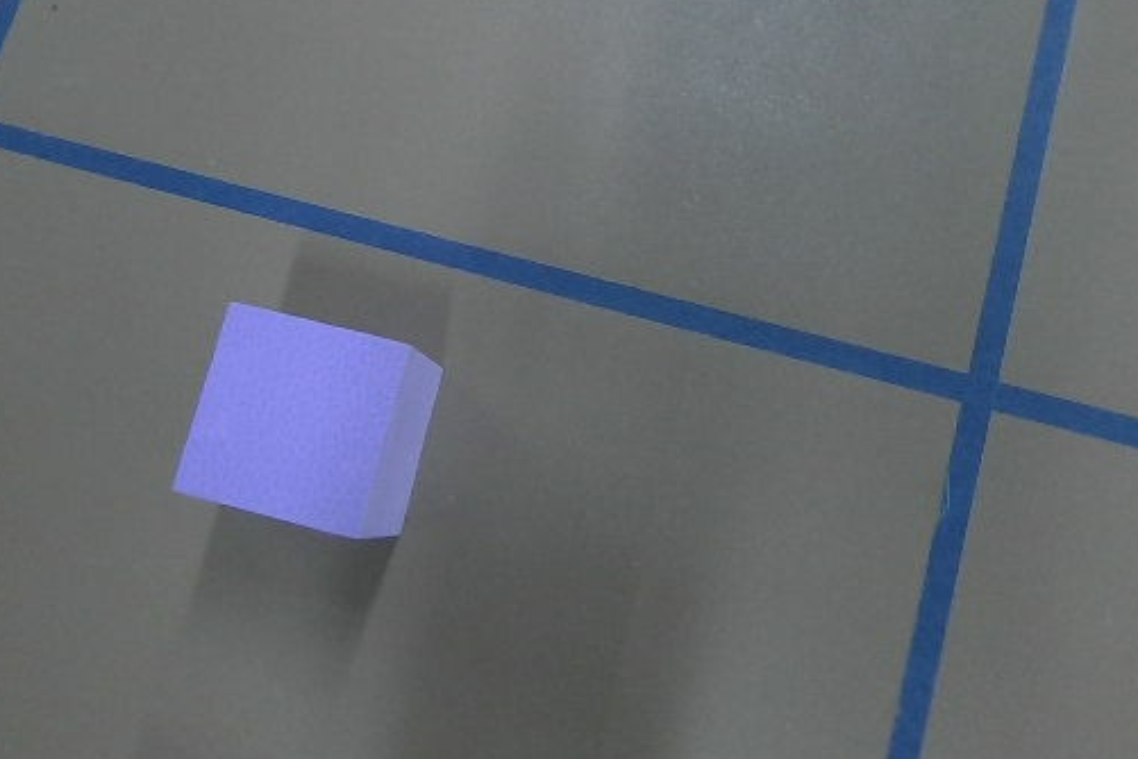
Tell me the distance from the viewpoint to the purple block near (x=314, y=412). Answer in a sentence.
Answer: In camera coordinates, the purple block near (x=314, y=412) has a depth of 32.2 centimeters.
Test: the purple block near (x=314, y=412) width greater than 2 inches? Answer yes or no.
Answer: yes
